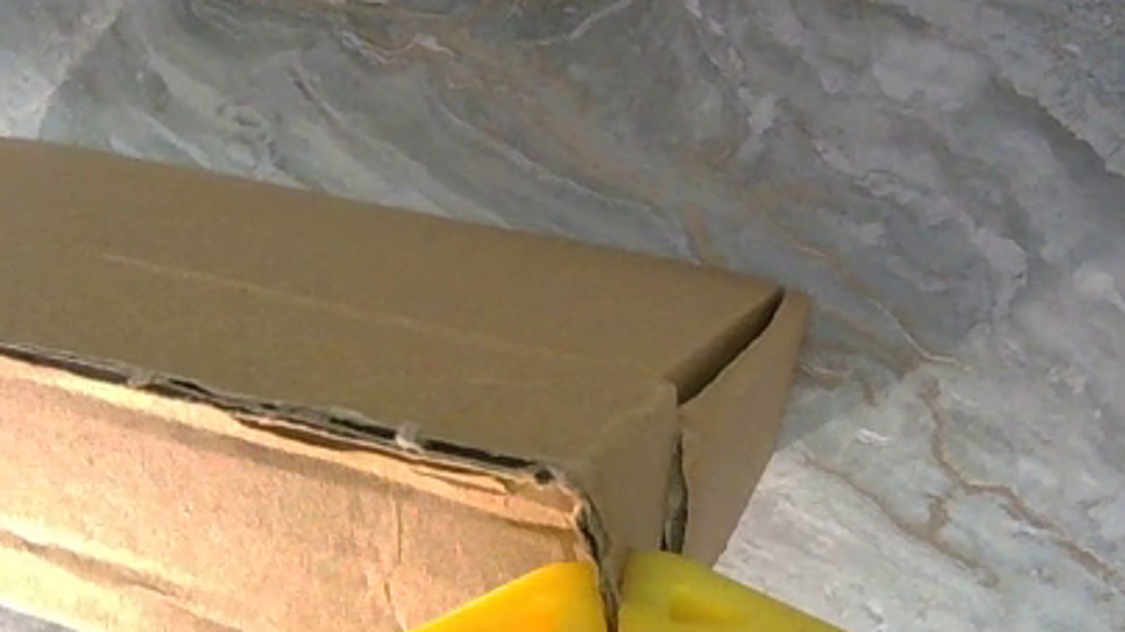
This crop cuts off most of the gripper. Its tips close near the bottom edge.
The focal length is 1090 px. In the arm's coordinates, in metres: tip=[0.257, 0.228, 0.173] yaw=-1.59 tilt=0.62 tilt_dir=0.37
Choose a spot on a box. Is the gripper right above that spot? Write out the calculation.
Box: at (226, 427)
Going straight down, the gripper lands at: (792, 450)
Offset right in the image: about -0.036 m
Offset up in the image: about 0.016 m
Image right, in the arm's axes = (cos(yaw), sin(yaw)) = (cos(-1.59), sin(-1.59)) = (-0.019, -1.000)
Image up, in the arm's axes = (-sin(yaw), cos(yaw)) = (1.000, -0.019)
Move = offset right * image right + offset up * image up = -0.036 * (-0.019, -1.000) + 0.016 * (1.000, -0.019) = (0.017, 0.036) m
Target = tip + move = (0.257, 0.228) + (0.017, 0.036) = (0.274, 0.264) m
Length of the move = sqrt(0.017^2 + 0.036^2) = 0.040 m
Lined up (within 0.02 m)? 0.040 >= 0.02, so no
